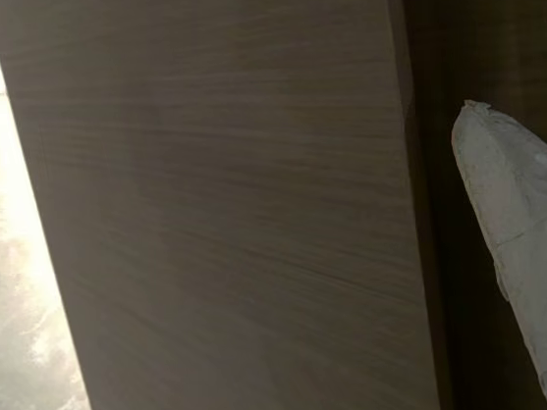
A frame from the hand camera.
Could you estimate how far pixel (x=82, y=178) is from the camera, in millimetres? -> 291 millimetres
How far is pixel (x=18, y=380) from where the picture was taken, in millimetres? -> 593 millimetres
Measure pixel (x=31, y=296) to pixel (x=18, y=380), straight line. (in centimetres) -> 8.0 centimetres
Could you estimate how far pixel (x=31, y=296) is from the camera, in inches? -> 23.5 inches
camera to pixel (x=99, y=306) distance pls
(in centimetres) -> 32.0 centimetres
